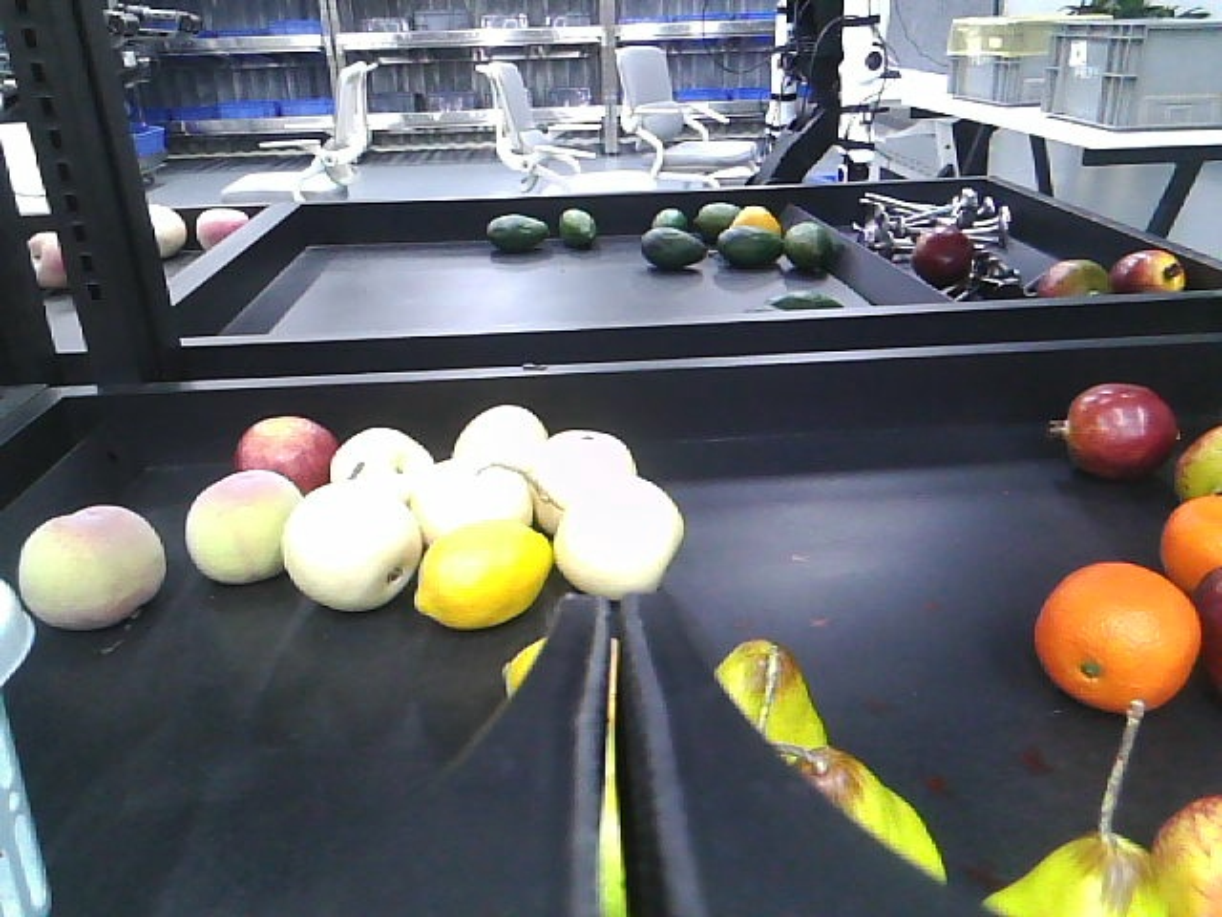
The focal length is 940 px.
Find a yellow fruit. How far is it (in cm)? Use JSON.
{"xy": [485, 572], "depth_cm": 57.5}
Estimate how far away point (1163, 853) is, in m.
0.353
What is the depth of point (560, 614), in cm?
10.7
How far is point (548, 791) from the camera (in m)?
0.074
